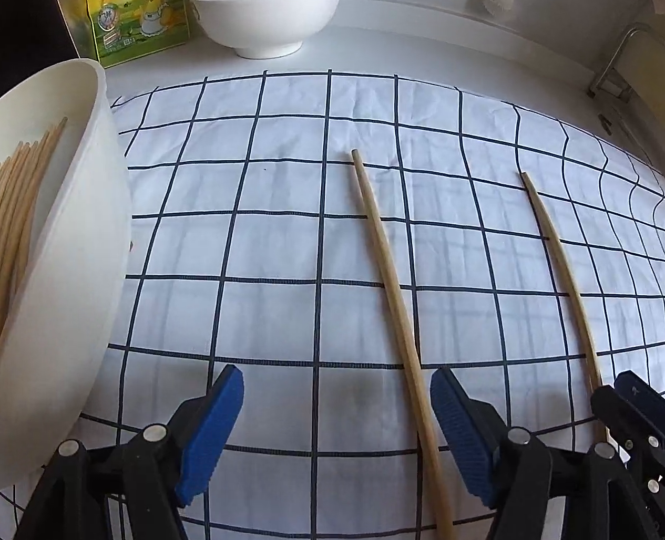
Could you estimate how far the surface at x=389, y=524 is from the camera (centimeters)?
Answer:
10 cm
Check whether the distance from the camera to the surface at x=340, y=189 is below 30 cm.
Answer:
yep
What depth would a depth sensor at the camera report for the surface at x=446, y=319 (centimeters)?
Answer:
15 cm
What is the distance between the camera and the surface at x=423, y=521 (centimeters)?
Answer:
11 cm
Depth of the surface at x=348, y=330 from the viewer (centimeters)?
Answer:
14 cm
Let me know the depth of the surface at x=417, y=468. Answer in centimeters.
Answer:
12 cm
